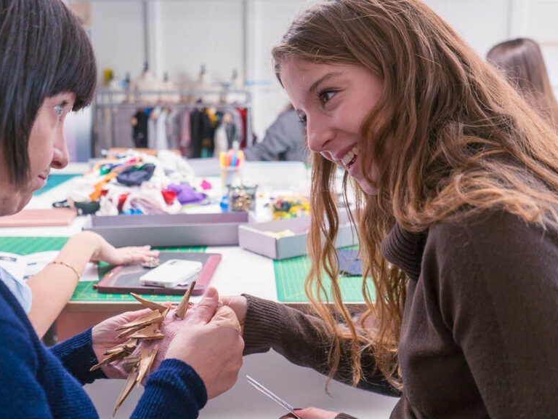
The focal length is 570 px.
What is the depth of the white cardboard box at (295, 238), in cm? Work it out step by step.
Edge pixels: (238, 244), (355, 230)
Physical size across the view ≈ 39.4 cm
Apparent size = sqrt((355 - 238)^2 + (244 - 230)^2) = 118 px
Depth = focal length * physical size / apparent size = 570 * 39.4 / 118 = 190.3 cm
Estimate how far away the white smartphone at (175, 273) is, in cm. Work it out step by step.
Edge pixels: (141, 276), (198, 275)
Physical size across the view ≈ 15.7 cm
Apparent size = sqrt((198 - 141)^2 + (276 - 275)^2) = 57 px
Depth = focal length * physical size / apparent size = 570 * 15.7 / 57 = 157.0 cm
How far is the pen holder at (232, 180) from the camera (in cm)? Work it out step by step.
Edge pixels: (227, 167), (227, 194)
Physical size across the view ≈ 13.5 cm
Apparent size = 194 - 167 = 27 px
Depth = focal length * physical size / apparent size = 570 * 13.5 / 27 = 285.0 cm
